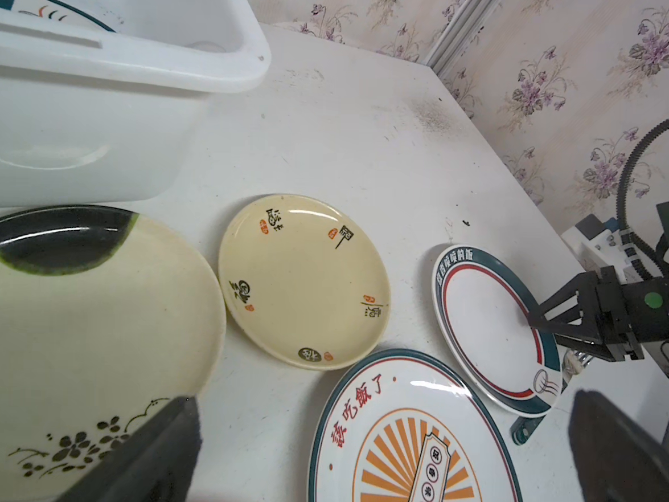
Query: Which border of the image, right or left, is farther from the bigger cream plate at x=33, y=339?
Result: right
Query: Turn this picture through a half turn: is the big white plastic bin at x=6, y=106 then on the right or left of it?
Result: right
Query: Would a person facing the camera need to reach to their left to get the big white plastic bin at x=6, y=106?
Result: no
